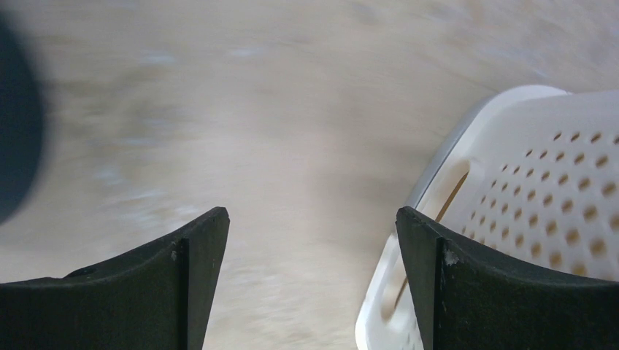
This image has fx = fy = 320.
far object the spot at pixel 106,278 vs the spot at pixel 384,122: spot at pixel 384,122
